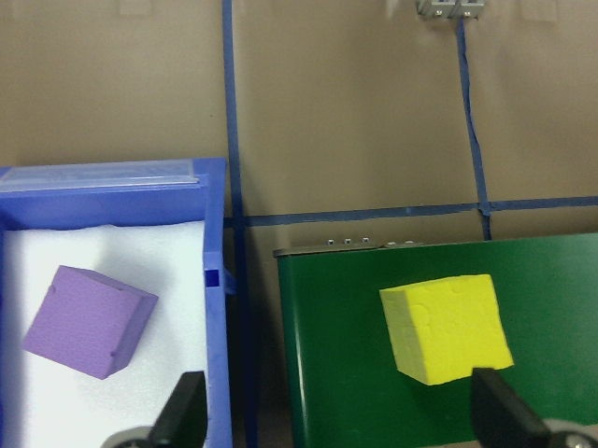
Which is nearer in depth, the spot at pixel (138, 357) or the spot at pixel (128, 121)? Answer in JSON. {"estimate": "spot at pixel (138, 357)"}
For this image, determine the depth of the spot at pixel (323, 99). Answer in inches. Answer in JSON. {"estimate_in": 17.1}
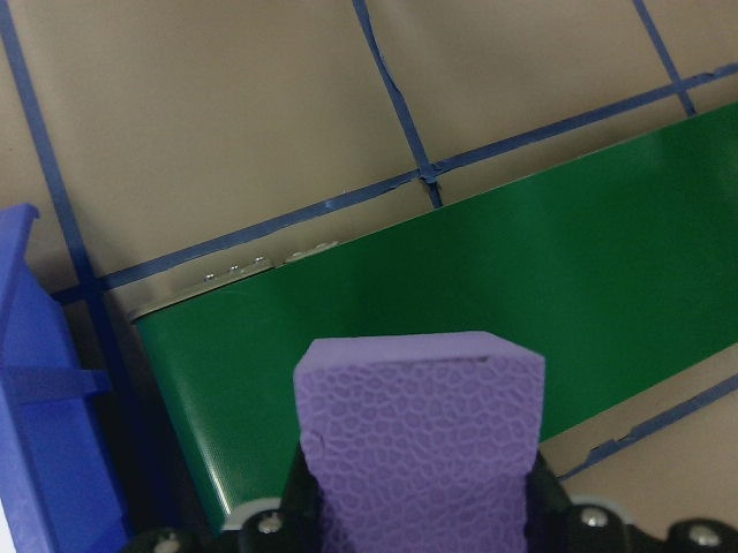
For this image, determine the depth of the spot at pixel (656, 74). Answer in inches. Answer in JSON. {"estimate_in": 17.5}
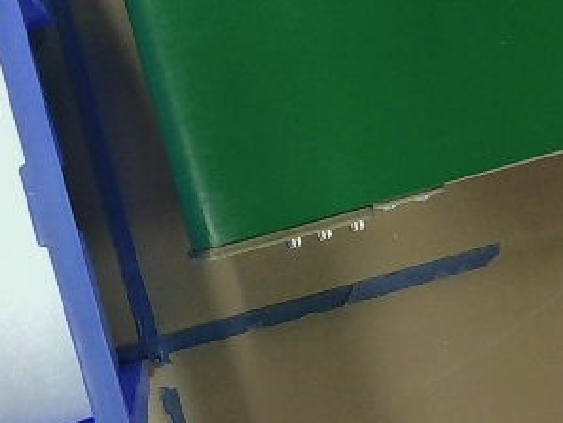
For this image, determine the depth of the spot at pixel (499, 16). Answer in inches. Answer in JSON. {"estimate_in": 15.4}
